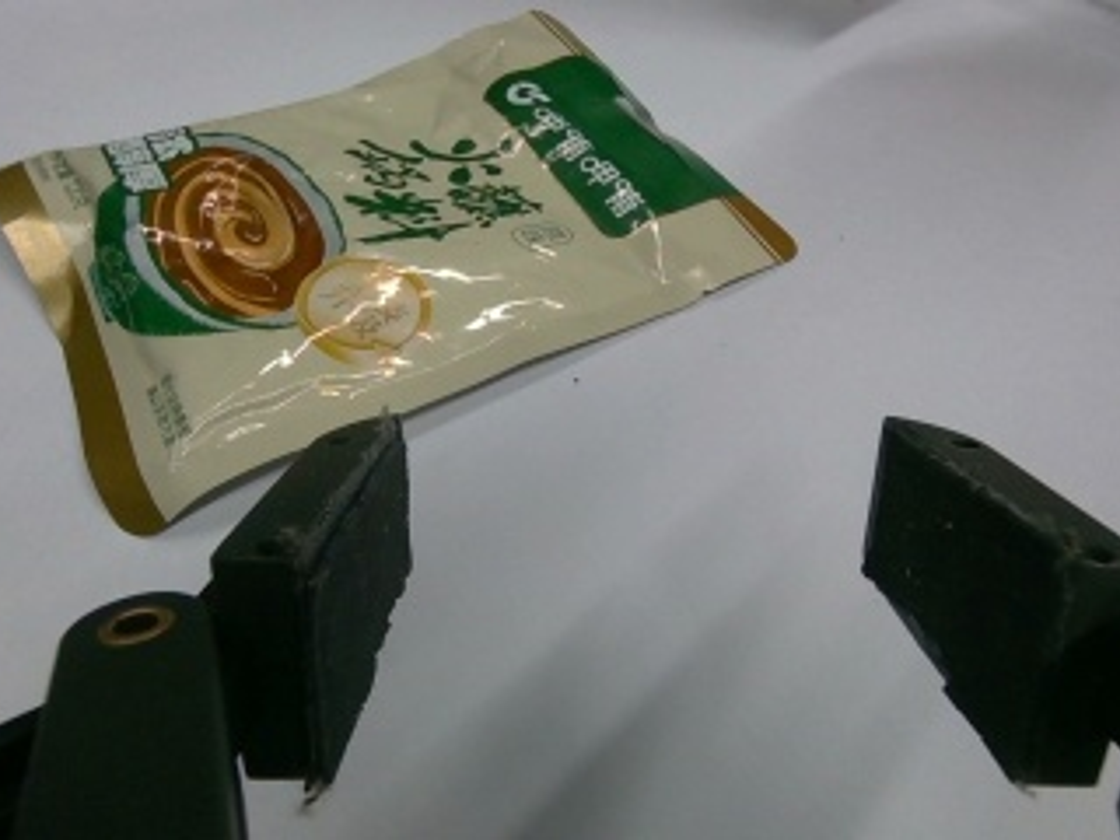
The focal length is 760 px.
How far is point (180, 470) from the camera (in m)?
0.146
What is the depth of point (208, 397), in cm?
15.3
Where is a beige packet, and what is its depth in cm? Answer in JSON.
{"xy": [302, 260], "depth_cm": 17.6}
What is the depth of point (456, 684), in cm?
13.6
